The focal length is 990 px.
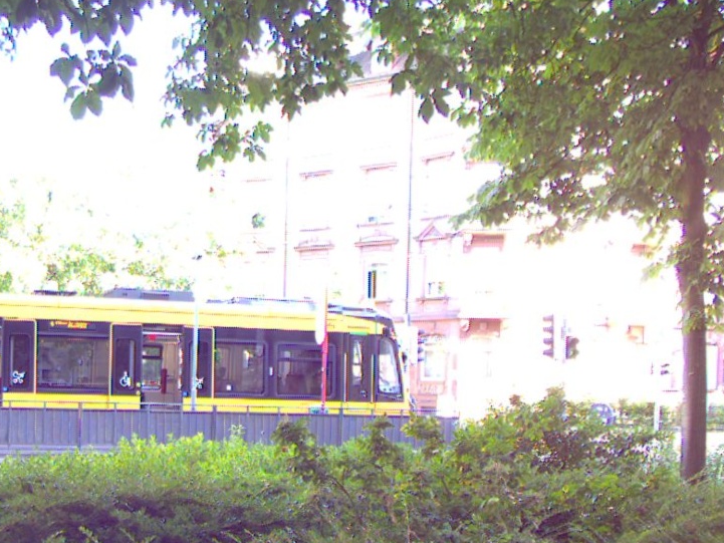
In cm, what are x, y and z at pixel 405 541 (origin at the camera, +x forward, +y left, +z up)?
(480, -20, -124)

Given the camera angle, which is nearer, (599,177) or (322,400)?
(599,177)

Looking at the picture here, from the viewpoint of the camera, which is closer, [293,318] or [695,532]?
[695,532]

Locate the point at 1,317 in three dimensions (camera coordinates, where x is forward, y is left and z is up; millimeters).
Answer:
(20571, 7777, -860)

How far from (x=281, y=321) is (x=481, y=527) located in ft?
60.2

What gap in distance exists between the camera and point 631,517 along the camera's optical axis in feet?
21.0

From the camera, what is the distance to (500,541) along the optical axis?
5.05 meters

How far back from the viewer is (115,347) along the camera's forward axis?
21528mm

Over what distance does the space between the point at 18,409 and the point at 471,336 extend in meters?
30.9

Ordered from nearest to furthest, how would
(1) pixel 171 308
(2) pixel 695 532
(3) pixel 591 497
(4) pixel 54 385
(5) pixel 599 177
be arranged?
1. (2) pixel 695 532
2. (3) pixel 591 497
3. (5) pixel 599 177
4. (4) pixel 54 385
5. (1) pixel 171 308

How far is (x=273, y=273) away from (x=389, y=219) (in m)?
6.57

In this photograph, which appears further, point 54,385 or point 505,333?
point 505,333

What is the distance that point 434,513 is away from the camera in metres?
5.58

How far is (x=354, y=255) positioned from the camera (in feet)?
165

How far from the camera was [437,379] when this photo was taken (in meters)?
47.3

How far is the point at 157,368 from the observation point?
78.7ft

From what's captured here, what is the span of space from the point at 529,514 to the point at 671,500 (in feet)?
3.42

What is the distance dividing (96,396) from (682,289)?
14145 millimetres

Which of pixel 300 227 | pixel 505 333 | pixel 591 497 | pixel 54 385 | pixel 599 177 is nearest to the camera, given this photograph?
pixel 591 497

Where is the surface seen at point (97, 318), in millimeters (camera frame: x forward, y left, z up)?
(21686, 5868, -948)

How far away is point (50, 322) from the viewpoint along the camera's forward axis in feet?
69.1

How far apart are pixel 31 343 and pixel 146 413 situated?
3315 millimetres

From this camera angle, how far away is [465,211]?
12960 millimetres
